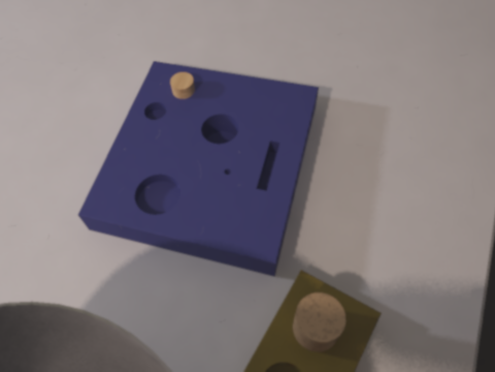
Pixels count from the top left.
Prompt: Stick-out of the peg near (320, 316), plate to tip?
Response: ~2.2cm

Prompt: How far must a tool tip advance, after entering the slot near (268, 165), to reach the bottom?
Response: ~1.2cm

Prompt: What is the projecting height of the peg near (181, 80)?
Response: ~0.9cm

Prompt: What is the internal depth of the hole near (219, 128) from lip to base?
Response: ~1.9cm

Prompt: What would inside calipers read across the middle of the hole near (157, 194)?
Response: ~2.8cm

